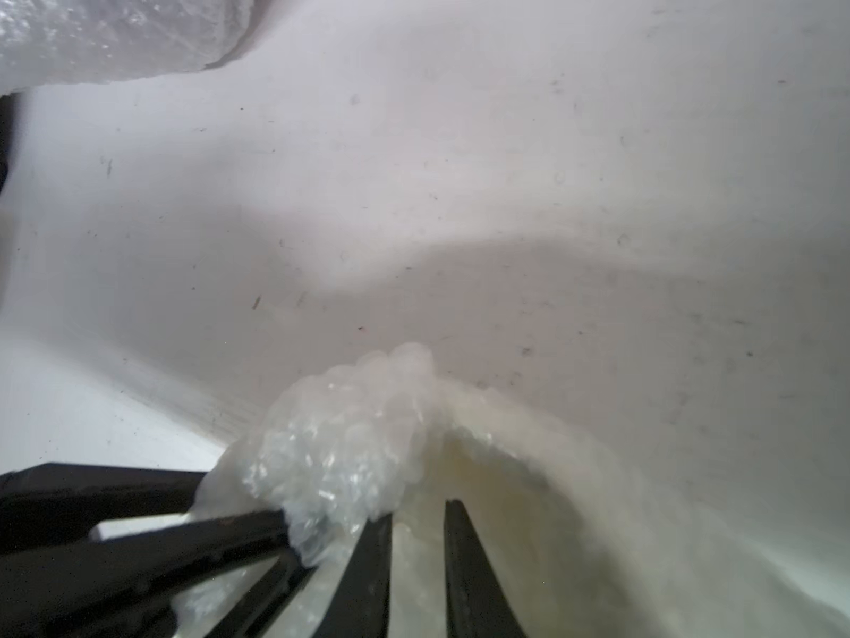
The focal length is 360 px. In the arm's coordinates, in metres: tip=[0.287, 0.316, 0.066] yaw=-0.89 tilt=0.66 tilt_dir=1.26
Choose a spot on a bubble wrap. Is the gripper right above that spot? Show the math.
Bubble wrap: pixel (33, 51)
Where the gripper would land: (470, 463)
Gap right in the picture ≈ -0.168 m
Gap up in the picture ≈ 0.158 m
Picture right, in the arm's axes = (cos(yaw), sin(yaw)) = (cos(-0.89), sin(-0.89)) = (0.629, -0.777)
Picture up, in the arm's axes = (-sin(yaw), cos(yaw)) = (0.777, 0.629)
Move = gap right * picture right + gap up * picture up = -0.168 * (0.629, -0.777) + 0.158 * (0.777, 0.629) = (0.017, 0.230) m
New position = tip + move = (0.287, 0.316) + (0.017, 0.230) = (0.304, 0.546) m
Length of the move = sqrt(0.017^2 + 0.230^2) = 0.231 m
Lined up (within 0.02 m)? 0.231 >= 0.02, so no
